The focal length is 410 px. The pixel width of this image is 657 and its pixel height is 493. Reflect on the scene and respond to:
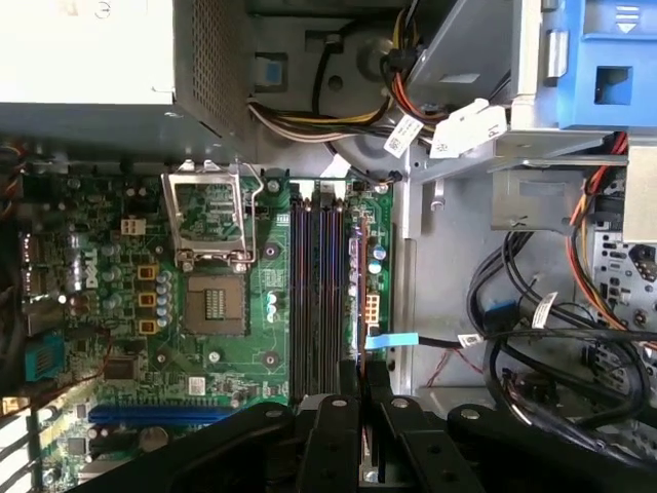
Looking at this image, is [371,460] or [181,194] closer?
[371,460]

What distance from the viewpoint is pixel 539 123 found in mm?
126

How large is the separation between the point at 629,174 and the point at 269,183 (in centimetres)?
19.6

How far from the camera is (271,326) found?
0.909 ft

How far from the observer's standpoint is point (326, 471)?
0.262 feet

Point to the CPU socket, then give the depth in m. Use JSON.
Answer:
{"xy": [215, 303], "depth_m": 0.275}

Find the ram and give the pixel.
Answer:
[362,308]

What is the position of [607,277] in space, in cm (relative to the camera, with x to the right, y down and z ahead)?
(19.3, 1.9, 27.8)

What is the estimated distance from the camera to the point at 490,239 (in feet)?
0.952

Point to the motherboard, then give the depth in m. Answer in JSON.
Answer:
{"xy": [133, 307], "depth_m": 0.275}

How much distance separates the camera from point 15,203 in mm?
238

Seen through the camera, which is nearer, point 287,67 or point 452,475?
point 452,475

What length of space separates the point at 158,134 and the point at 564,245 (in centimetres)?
27.2

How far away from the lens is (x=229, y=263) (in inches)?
10.58

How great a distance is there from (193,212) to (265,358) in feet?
0.363

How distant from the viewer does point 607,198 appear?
0.794 feet

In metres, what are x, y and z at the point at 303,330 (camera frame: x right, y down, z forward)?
(-0.017, 0.053, 0.272)

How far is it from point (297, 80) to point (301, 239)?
10.8 centimetres

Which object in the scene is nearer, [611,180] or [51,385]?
[611,180]

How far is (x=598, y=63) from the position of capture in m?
0.115
